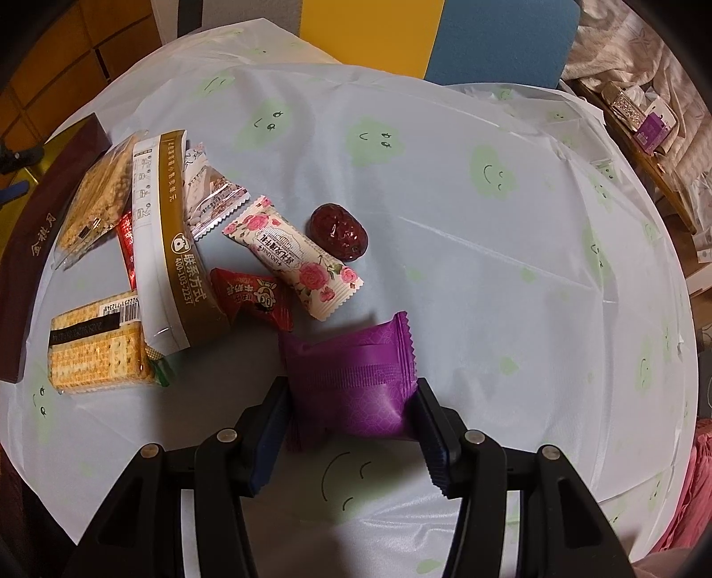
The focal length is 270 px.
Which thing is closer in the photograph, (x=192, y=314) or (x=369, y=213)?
(x=192, y=314)

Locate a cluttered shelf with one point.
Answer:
[641, 120]

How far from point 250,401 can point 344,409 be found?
4.7 centimetres

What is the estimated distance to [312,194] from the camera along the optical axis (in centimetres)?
15.0

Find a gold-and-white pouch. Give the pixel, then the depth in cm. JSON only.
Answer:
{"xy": [169, 249], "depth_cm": 10.9}

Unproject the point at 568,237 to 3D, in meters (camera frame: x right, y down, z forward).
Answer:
(0.174, -0.058, 0.161)

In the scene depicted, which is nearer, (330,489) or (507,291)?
(330,489)

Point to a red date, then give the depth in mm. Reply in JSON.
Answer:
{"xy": [338, 231], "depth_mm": 126}

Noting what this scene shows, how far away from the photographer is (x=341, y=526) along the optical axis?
9.5 centimetres

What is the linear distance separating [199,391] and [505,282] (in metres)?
0.174

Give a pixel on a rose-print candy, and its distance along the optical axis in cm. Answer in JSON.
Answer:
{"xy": [298, 258], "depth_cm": 12.4}

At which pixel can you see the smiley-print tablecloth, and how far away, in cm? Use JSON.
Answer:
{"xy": [490, 267], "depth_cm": 14.5}

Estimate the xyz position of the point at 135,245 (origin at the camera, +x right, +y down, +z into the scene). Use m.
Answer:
(-0.112, -0.033, 0.107)

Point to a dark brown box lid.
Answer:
(27, 249)

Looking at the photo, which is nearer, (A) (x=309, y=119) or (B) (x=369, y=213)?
(B) (x=369, y=213)

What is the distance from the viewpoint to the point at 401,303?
5.22 inches

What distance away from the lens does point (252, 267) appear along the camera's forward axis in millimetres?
133

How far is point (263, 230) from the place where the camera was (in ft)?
0.420

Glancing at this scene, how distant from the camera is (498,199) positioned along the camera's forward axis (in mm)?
164

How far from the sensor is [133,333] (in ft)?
0.331

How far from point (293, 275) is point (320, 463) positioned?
0.279 ft

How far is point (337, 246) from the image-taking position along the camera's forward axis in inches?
5.01

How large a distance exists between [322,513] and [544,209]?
25.0cm
